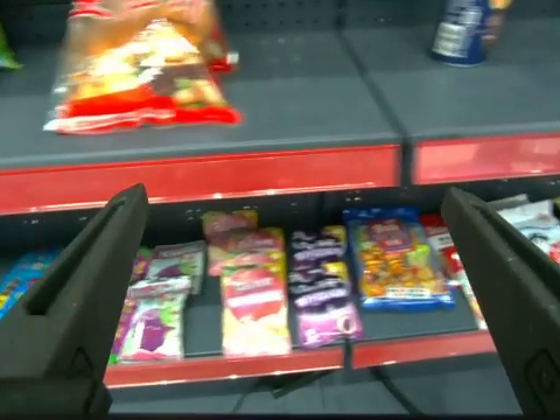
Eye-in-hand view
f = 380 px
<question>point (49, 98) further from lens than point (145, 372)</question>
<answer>Nope</answer>
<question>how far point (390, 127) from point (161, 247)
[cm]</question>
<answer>55.5</answer>
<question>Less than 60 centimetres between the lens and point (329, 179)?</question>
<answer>Yep</answer>
